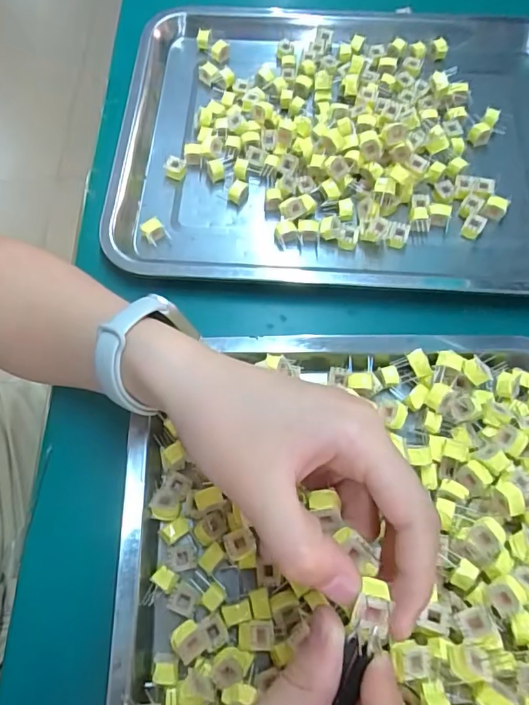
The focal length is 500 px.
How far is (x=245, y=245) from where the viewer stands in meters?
0.388

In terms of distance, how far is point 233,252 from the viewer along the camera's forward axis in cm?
38.4

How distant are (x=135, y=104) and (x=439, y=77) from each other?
10.24 inches

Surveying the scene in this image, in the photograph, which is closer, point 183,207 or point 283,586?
point 283,586

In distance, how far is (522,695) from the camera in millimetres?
253

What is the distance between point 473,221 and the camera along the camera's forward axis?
15.03 inches

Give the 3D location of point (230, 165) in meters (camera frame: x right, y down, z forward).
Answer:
(-0.029, -0.158, 0.401)

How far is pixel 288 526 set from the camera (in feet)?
0.627

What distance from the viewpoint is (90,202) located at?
0.400m

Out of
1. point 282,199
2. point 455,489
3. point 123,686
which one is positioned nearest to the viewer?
point 123,686

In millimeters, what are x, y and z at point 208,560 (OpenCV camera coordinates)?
(-34, 120, 299)

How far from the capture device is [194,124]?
0.413 m

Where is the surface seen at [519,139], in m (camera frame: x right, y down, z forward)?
(0.215, -0.183, 0.422)

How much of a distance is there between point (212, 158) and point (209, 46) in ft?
0.454

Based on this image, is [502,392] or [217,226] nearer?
[502,392]

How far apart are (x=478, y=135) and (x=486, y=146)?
0.014 m

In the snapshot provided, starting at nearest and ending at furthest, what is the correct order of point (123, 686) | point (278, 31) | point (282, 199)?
point (123, 686) < point (282, 199) < point (278, 31)

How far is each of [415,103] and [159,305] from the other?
311 mm

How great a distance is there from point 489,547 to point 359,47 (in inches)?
16.47

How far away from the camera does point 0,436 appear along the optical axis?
0.477 m

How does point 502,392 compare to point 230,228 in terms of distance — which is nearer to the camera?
point 502,392

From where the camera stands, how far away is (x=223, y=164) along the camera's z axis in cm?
39.9

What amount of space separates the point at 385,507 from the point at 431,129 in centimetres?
33.7
